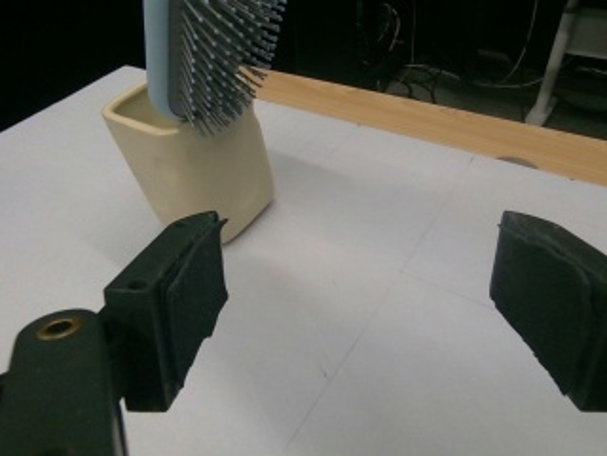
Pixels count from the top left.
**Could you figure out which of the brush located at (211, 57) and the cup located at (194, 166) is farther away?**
cup

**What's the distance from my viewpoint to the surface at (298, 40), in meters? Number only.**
1.620

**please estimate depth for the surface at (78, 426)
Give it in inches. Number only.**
1.9

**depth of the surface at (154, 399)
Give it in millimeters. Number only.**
74

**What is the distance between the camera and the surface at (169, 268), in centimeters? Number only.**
7.6

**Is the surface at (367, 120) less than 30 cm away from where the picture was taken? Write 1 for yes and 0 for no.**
0

